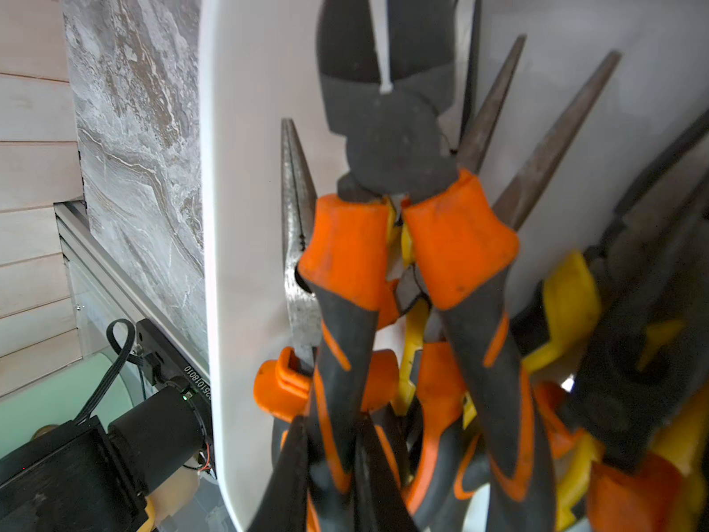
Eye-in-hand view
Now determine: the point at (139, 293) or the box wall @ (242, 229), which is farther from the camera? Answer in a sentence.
I think the point at (139, 293).

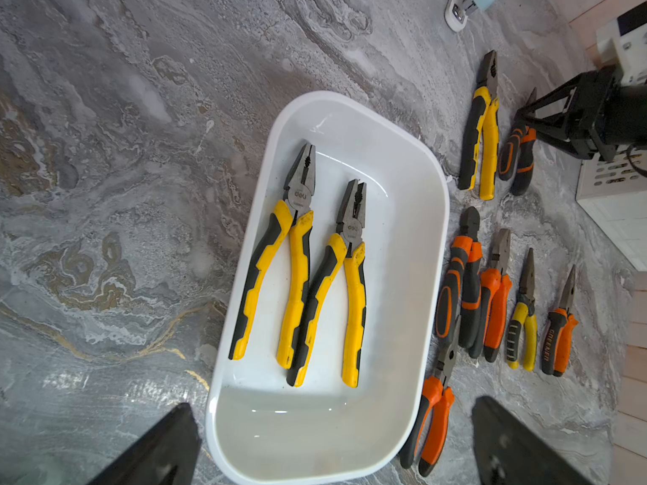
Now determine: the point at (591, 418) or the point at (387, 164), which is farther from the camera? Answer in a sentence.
I think the point at (591, 418).

